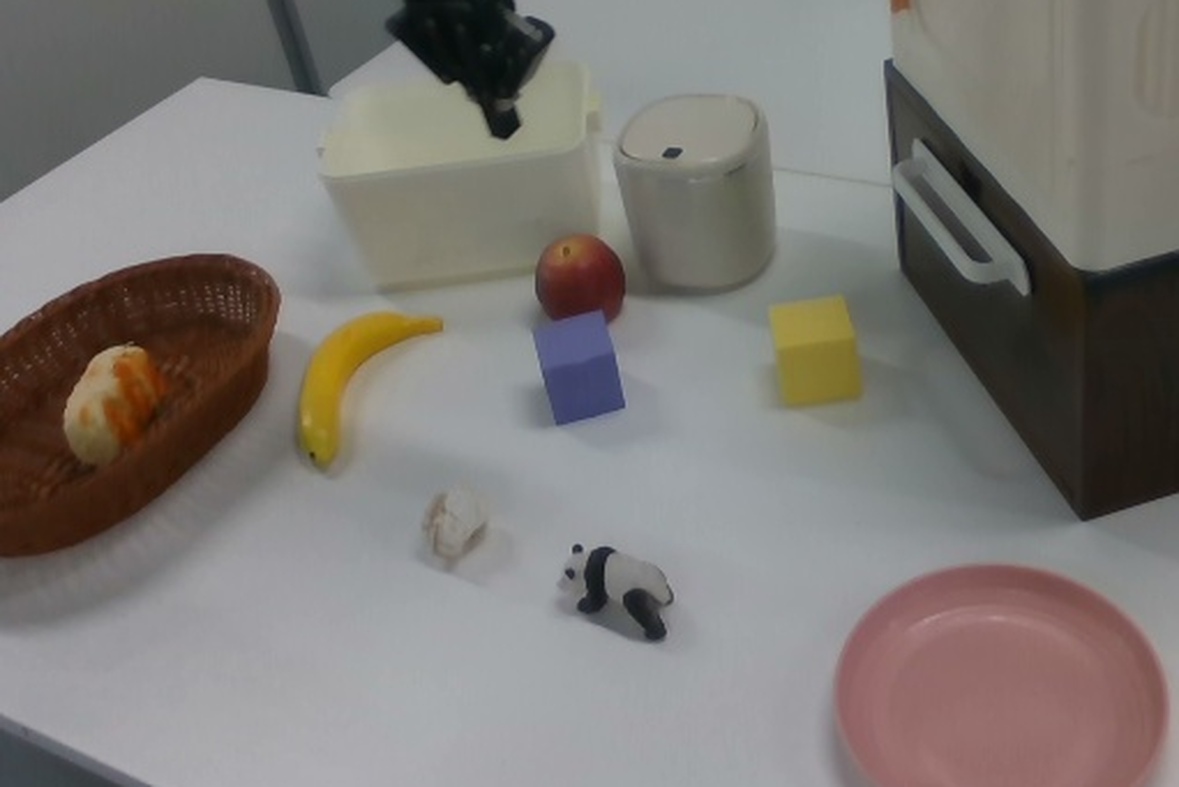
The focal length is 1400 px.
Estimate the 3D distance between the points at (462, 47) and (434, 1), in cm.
5.1
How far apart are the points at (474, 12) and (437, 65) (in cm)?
7.1
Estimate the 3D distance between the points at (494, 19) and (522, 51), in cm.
2.7
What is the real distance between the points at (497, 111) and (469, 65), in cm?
4.6
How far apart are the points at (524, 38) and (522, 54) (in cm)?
1.0
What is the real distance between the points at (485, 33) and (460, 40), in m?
0.019
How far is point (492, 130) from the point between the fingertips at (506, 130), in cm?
1.3
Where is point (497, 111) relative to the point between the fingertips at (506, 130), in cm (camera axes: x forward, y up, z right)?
-2.3, 1.1, -0.2
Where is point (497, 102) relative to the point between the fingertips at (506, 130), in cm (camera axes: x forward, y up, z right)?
-2.9, 1.6, -0.1
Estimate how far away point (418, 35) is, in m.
0.945
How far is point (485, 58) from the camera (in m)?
0.927
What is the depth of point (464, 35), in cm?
89.9
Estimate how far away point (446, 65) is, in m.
0.935
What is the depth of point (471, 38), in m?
0.902
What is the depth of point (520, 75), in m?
0.910
